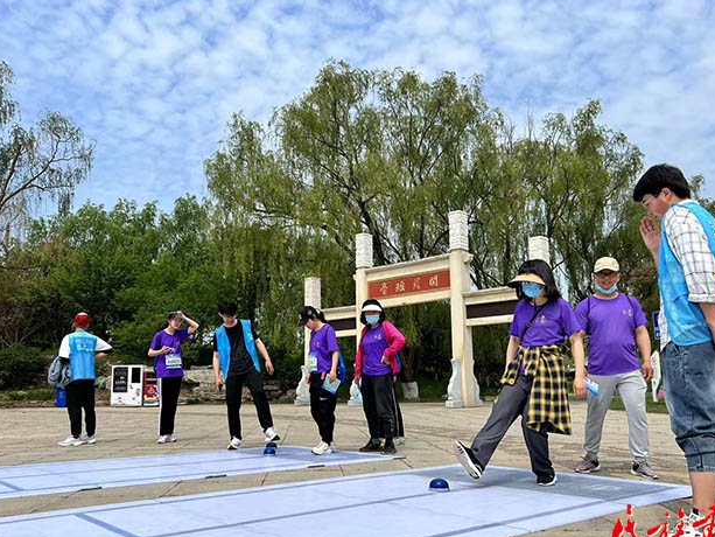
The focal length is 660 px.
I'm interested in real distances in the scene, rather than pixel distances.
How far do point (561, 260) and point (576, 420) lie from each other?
10327mm

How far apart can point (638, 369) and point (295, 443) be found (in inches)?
183

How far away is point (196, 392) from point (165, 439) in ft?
54.2

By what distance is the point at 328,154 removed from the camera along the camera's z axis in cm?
2229

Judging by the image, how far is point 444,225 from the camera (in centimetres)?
2197

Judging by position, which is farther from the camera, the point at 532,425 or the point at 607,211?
the point at 607,211

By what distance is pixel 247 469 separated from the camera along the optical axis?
5.76m

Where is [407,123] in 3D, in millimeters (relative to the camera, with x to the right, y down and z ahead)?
(1715, -4956, 22518)

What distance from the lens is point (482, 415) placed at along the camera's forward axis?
14563 millimetres

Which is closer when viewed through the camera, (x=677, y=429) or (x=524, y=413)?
(x=677, y=429)

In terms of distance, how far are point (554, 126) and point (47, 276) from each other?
83.7ft

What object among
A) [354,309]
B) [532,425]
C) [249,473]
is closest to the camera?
[532,425]

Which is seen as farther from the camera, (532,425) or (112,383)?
(112,383)

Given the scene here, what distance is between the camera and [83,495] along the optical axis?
15.0 ft

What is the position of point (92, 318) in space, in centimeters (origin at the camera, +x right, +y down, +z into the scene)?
(-1481, 278, 3714)

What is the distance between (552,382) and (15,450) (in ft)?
22.7

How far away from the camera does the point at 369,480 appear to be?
4970 mm

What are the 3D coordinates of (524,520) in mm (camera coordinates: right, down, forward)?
(887, 1336, 3460)

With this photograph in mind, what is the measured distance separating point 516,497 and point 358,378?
3.20 metres

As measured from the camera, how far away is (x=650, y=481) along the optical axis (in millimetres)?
4738

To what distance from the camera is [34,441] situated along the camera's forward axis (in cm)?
947

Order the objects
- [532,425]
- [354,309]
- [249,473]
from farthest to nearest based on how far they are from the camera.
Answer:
[354,309], [249,473], [532,425]

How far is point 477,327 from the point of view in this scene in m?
21.6
